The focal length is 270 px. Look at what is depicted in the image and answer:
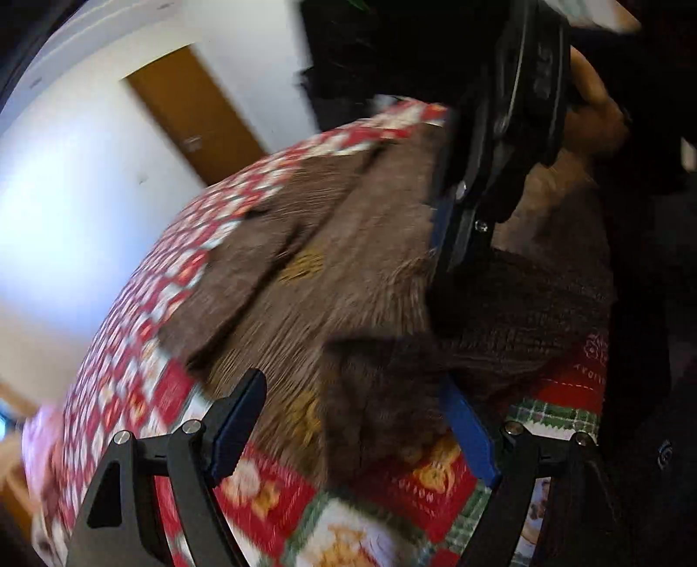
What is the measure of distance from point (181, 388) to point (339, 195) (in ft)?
0.993

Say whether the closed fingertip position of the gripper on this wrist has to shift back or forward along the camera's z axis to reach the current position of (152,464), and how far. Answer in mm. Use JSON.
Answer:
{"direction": "back", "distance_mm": 74}

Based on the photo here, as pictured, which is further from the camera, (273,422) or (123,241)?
(123,241)

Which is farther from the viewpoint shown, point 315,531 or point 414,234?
point 414,234

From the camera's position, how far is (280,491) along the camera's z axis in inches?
6.02

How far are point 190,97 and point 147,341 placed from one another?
2.520 metres

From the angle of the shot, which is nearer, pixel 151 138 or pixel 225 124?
pixel 151 138

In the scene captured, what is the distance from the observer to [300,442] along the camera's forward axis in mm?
169

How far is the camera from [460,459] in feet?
0.412

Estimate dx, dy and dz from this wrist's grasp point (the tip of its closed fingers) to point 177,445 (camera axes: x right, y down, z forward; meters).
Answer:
(-0.053, 0.009, -0.070)

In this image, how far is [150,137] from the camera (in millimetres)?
1522

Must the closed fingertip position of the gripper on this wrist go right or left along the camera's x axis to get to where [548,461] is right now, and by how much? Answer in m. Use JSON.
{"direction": "right", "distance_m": 0.060}

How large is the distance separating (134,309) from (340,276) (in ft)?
2.137

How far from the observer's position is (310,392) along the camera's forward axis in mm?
186

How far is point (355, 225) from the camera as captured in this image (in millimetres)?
274

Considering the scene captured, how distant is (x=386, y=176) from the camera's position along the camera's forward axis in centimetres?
30.3

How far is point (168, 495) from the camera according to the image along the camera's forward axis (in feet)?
0.581

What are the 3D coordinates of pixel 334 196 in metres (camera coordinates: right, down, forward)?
(-0.021, -0.135, 0.325)

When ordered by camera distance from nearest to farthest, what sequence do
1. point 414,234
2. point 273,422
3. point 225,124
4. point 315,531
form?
point 315,531
point 273,422
point 414,234
point 225,124

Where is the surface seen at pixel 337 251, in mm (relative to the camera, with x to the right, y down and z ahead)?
(-13, -50, 261)

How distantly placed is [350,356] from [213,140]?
279.1 cm

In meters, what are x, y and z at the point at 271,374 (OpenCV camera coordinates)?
(-0.065, 0.058, 0.208)

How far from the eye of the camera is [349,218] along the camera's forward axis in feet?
0.933

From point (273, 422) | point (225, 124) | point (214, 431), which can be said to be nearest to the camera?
point (214, 431)

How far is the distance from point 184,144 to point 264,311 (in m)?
2.563

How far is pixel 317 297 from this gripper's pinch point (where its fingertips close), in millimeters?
116

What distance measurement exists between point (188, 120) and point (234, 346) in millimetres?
2611
